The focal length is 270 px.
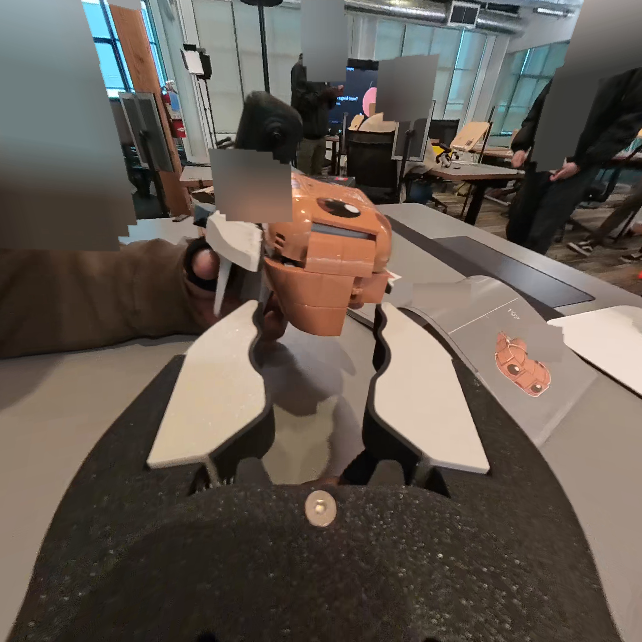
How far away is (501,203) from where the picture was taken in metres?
4.290

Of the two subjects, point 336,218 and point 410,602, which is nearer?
point 410,602

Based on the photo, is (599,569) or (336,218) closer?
(336,218)

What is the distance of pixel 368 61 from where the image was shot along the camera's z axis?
15.889ft

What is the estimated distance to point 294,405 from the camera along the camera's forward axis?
0.217m

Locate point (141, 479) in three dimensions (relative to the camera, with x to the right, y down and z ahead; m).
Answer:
(-0.038, 0.034, 0.057)

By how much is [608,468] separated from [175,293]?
354 millimetres

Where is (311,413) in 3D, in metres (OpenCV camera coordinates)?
(-0.007, 0.073, 0.212)

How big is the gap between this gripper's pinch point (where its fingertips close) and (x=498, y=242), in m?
0.534

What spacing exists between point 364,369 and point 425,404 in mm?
176

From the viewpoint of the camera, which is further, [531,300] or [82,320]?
[531,300]

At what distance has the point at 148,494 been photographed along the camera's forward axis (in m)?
0.055

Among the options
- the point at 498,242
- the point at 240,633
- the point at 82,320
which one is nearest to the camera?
the point at 240,633

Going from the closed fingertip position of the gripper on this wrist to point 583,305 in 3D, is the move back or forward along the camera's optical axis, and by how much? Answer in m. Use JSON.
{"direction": "forward", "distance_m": 0.201}

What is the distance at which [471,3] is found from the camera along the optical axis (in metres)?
4.763

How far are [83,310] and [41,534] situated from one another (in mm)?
172

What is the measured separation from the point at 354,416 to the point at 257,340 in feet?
0.459

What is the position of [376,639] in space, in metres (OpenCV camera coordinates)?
(0.008, 0.044, 0.037)

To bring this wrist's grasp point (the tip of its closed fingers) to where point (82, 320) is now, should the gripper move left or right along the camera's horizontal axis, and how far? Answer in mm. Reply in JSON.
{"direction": "left", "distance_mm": 218}

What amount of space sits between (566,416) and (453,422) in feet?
0.717

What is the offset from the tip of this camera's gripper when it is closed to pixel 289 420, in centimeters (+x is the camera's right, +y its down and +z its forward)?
(-2.4, 8.5, 6.1)

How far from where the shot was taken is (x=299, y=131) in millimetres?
212

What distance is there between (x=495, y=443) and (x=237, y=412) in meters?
0.065

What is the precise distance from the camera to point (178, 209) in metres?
2.449

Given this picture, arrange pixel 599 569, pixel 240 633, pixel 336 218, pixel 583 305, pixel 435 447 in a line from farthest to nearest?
pixel 583 305, pixel 599 569, pixel 336 218, pixel 435 447, pixel 240 633

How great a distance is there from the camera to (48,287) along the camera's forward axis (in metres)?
0.237

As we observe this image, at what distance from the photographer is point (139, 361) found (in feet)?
0.831
